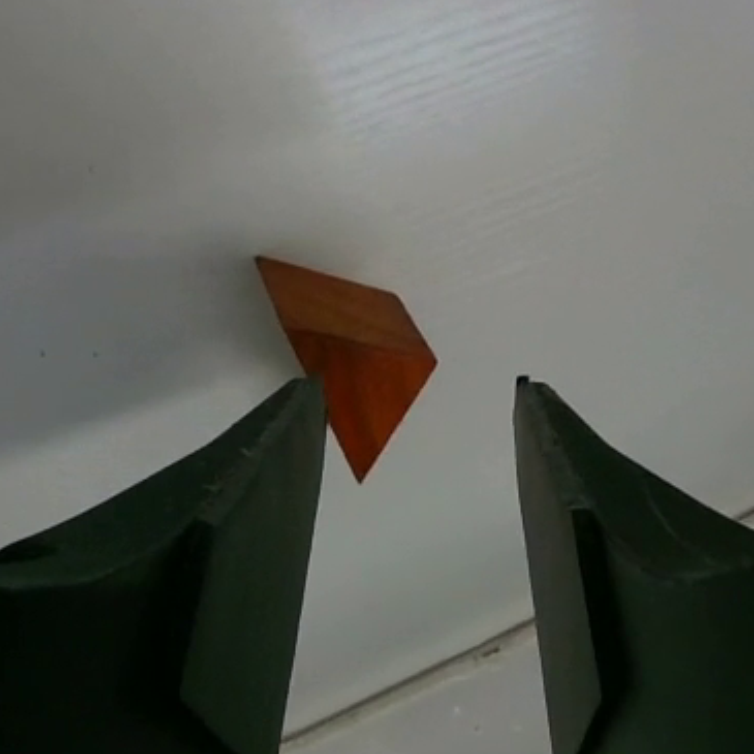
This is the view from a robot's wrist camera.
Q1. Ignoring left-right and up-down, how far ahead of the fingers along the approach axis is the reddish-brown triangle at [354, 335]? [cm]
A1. 2.8

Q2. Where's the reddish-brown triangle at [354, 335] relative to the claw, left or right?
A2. left

